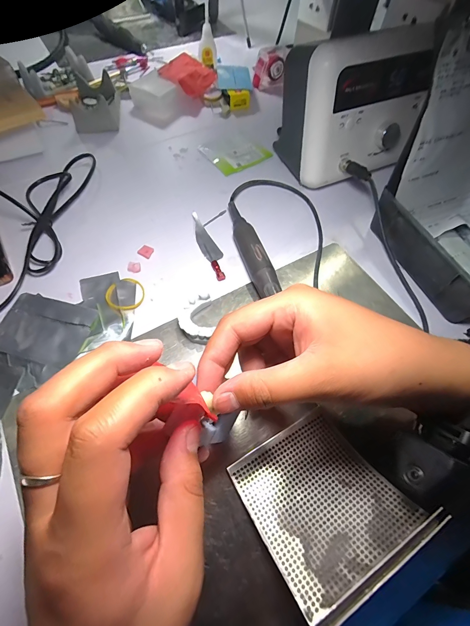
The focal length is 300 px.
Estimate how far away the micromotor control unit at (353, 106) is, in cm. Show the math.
Edge pixels: (345, 37), (345, 180)
True size ≈ 18.7 cm
Size in the image = 180 - 37 = 143 px
Distance from the camera = focal length * true size / size in the image = 300 * 18.7 / 143 = 39.2 cm
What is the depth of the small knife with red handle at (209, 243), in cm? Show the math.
Edge pixels: (193, 219), (224, 275)
True size ≈ 7.9 cm
Size in the image = sqrt((224 - 193)^2 + (275 - 219)^2) = 64 px
Distance from the camera = focal length * true size / size in the image = 300 * 7.9 / 64 = 37.0 cm
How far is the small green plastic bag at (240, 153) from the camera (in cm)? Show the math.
Edge pixels: (199, 147), (273, 155)
True size ≈ 11.7 cm
Size in the image = sqrt((273 - 199)^2 + (155 - 147)^2) = 74 px
Distance from the camera = focal length * true size / size in the image = 300 * 11.7 / 74 = 47.4 cm
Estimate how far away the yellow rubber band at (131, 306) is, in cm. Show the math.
Edge pixels: (105, 295), (145, 295)
True size ≈ 4.4 cm
Size in the image = 145 - 105 = 40 px
Distance from the camera = focal length * true size / size in the image = 300 * 4.4 / 40 = 33.0 cm
